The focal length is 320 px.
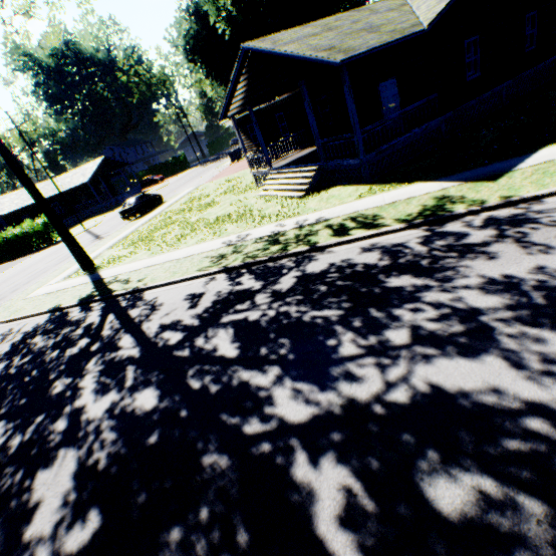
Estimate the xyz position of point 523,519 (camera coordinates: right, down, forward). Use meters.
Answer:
(2.25, 2.22, 2.88)

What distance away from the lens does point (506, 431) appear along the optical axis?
357 cm

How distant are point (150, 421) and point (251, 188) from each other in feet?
60.7

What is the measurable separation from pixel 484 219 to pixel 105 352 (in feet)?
33.6

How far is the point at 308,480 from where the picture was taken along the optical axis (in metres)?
3.84

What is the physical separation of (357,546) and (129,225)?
27354mm

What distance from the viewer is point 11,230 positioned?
34948mm

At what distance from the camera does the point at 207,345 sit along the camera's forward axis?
7163mm

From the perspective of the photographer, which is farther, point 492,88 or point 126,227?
point 126,227

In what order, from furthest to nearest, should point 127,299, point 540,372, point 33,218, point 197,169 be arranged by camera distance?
point 197,169 → point 33,218 → point 127,299 → point 540,372

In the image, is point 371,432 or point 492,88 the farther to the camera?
point 492,88

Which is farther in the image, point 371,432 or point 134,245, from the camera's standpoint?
point 134,245

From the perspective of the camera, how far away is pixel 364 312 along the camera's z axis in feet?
20.5

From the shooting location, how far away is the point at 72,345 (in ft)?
32.0

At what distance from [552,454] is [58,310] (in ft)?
51.6

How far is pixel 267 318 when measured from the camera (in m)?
7.28

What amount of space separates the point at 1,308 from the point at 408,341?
20.3 meters

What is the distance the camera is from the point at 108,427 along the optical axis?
591cm

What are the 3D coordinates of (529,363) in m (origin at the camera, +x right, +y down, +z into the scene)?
(3.29, 1.13, 4.17)

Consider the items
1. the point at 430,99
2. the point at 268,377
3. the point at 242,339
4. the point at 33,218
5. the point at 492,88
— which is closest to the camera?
the point at 268,377

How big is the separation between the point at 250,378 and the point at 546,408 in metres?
4.15

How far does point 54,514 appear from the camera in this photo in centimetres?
464

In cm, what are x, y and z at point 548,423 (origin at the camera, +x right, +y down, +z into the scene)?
(298, 160, 349)
